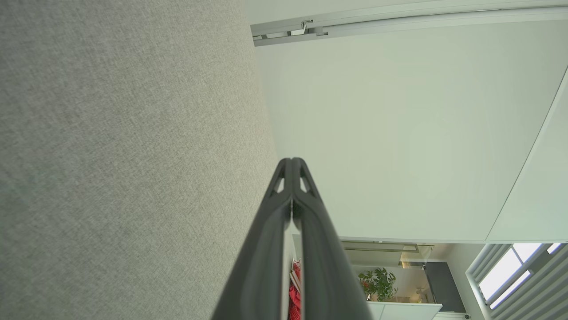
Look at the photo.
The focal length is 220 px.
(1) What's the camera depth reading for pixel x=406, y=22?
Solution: 58cm.
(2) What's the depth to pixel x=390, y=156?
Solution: 80cm.
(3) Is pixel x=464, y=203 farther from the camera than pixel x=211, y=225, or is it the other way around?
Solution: Pixel x=464, y=203.
